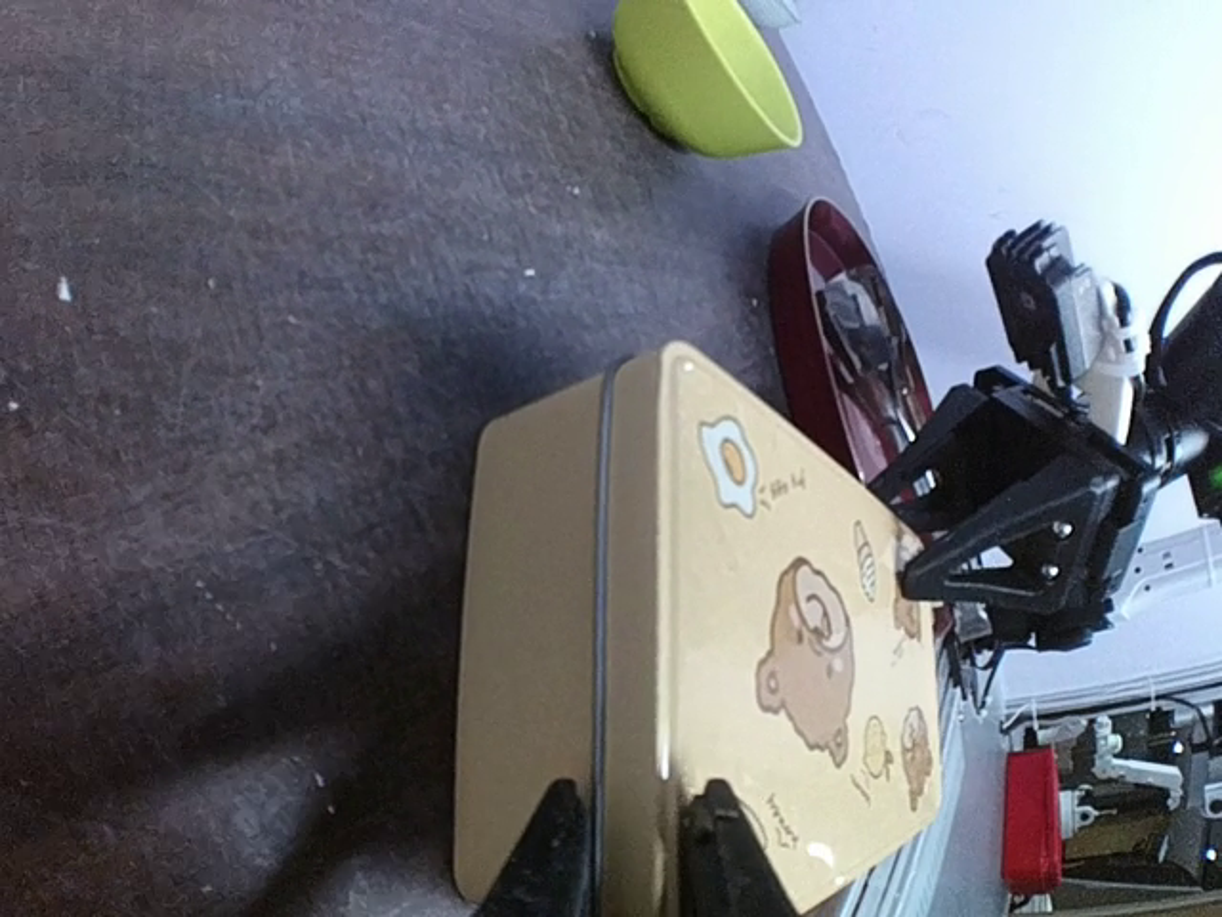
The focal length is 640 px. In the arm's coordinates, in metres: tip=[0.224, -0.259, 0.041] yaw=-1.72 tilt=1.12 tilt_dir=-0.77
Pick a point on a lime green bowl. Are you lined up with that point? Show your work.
Lime green bowl: at (697, 67)
Going straight down, the gripper lands at: (634, 811)
Offset right in the image ≈ 0.039 m
Offset up in the image ≈ 0.243 m
Image right, in the arm's axes = (cos(yaw), sin(yaw)) = (cos(-1.72), sin(-1.72)) = (-0.149, -0.989)
Image up, in the arm's axes = (-sin(yaw), cos(yaw)) = (0.989, -0.149)
Move = offset right × image right + offset up × image up = 0.039 × (-0.149, -0.989) + 0.243 × (0.989, -0.149) = (0.235, -0.075) m
Target = tip + move = (0.224, -0.259) + (0.235, -0.075) = (0.459, -0.334) m
Length of the move = √(0.235² + (-0.075)²) = 0.247 m
Lined up (within 0.02 m)? 0.247 ≥ 0.02, so no
